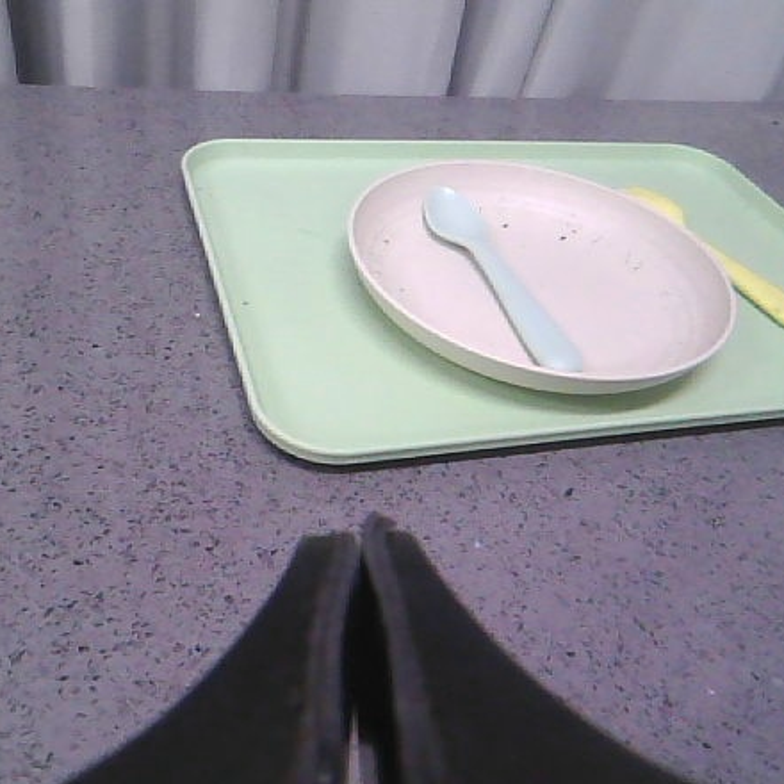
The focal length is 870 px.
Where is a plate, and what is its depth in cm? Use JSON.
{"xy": [629, 284], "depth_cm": 48.5}
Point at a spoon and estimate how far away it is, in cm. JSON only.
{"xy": [455, 221], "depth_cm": 49.4}
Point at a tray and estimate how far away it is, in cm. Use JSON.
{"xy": [341, 387], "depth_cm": 39.0}
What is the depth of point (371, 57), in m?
0.649
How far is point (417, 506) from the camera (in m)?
0.345
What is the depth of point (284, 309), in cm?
42.8
